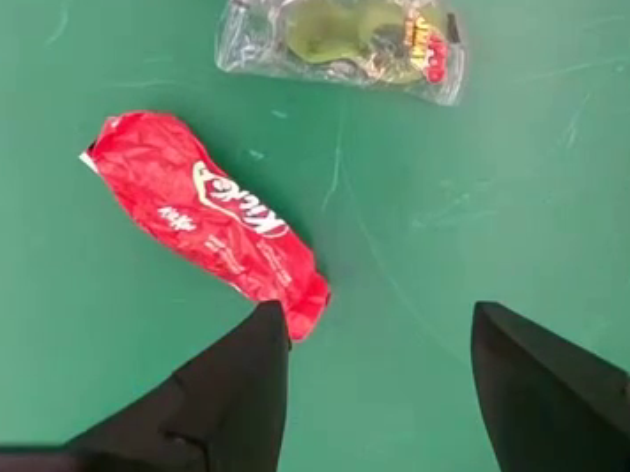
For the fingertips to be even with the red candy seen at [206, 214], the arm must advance 6.3 centimeters.
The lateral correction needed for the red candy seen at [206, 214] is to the left.
